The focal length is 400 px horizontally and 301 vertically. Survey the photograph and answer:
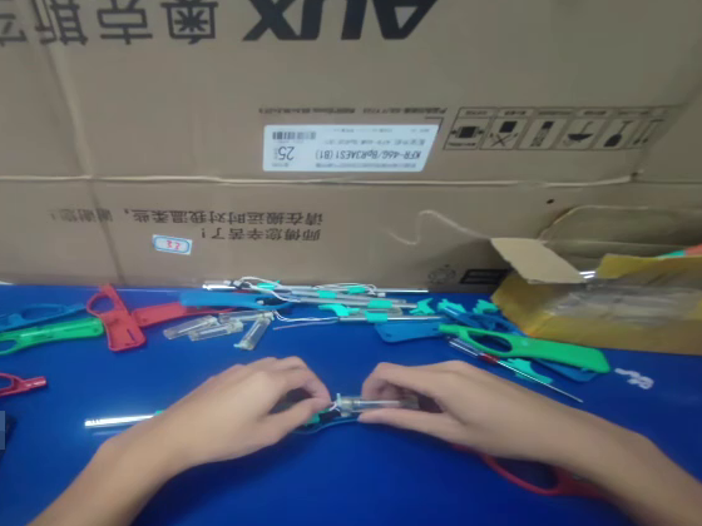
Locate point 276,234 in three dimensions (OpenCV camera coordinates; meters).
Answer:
(-0.082, -0.040, 0.443)

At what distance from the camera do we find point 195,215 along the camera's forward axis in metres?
0.412

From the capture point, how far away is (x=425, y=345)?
434 millimetres

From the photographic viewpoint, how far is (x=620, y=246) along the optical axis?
0.538m

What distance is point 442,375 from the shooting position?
0.280 meters

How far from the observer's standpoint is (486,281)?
54.6 centimetres

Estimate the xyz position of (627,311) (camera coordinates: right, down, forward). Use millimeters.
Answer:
(243, 66, 448)

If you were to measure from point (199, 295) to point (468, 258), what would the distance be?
31.0cm

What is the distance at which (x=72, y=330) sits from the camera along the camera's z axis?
0.351 metres

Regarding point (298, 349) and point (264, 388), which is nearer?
point (264, 388)

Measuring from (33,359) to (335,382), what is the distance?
291 millimetres

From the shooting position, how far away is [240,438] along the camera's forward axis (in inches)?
8.59

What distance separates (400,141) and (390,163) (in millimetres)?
23

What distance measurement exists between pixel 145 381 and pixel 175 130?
5.926ft

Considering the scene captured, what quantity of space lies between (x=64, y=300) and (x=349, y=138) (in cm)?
37.0

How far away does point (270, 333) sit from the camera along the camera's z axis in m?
0.405

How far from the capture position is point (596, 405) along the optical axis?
39.7cm

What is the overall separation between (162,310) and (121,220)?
0.442 feet

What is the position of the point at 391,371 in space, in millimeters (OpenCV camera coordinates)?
(28, 101, 286)
